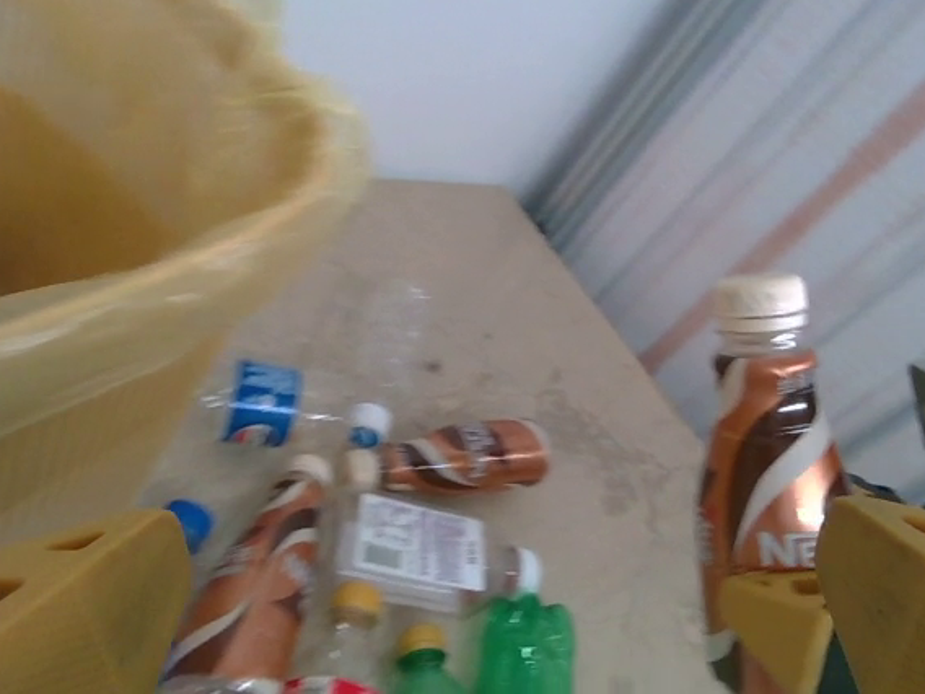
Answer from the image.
To correct an aim that landed on the blue cap at (194, 515) when the white Nescafe cap at (762, 302) was the target, which way in the image should it move, right or left?

right

If this image were shown on a transparent display and viewed from its back, is the blue cap at (194, 515) to the right or left of the white Nescafe cap at (762, 302)?

right

Imagine walking toward the camera from a point far beyond both objects along its line of sight. Which would you reach second, the blue cap at (194, 515) or the white Nescafe cap at (762, 302)?

the white Nescafe cap

